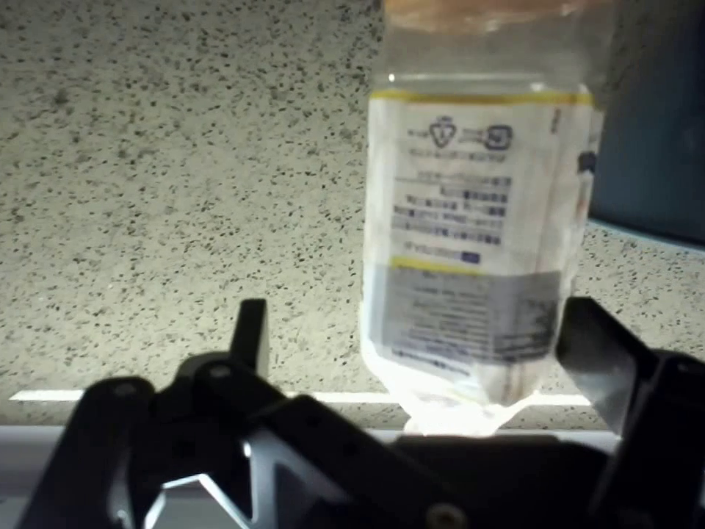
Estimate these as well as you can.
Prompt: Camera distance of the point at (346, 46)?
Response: Close to 13.1 inches.

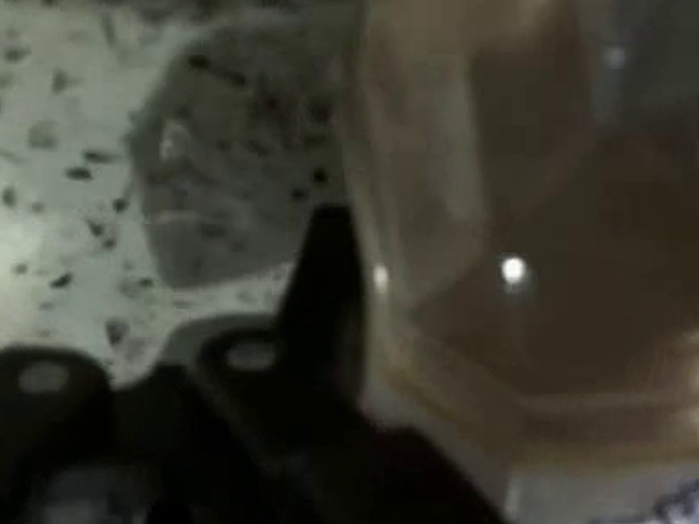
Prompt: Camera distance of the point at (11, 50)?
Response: Close to 5.3 inches.

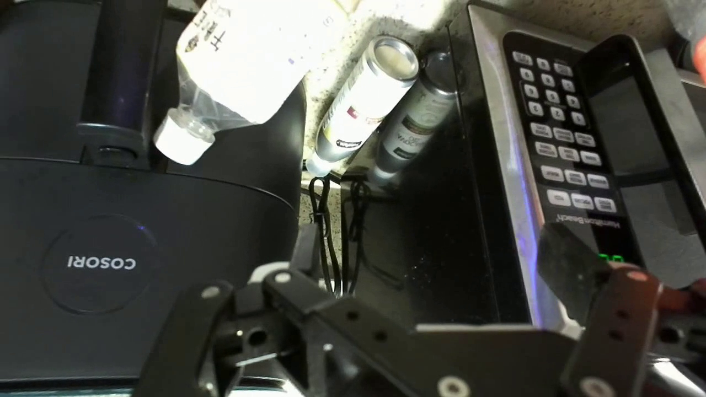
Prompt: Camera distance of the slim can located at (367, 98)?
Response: Close to 14.7 inches.

